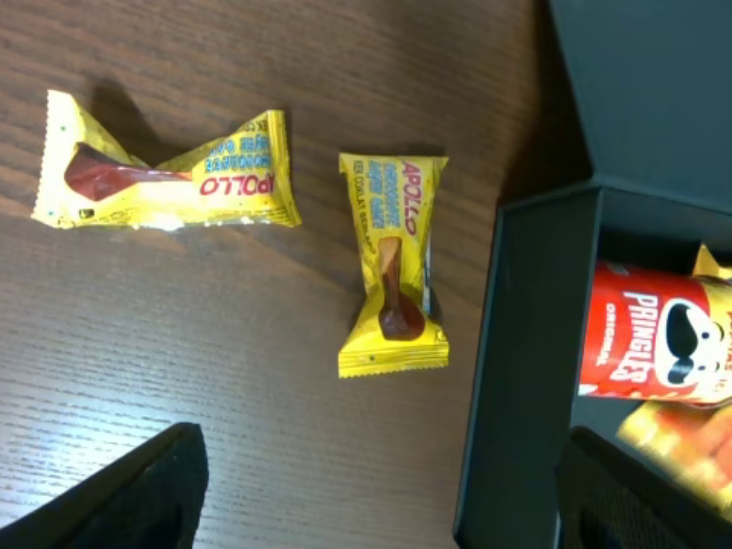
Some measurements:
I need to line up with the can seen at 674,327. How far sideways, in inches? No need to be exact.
right 5 in
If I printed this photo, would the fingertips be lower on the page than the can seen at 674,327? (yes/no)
yes
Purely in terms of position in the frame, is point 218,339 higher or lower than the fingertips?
higher
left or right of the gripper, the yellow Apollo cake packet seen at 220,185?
left
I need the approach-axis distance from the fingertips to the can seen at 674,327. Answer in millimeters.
approximately 110 mm
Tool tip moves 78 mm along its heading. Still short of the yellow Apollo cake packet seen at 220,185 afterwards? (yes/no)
yes
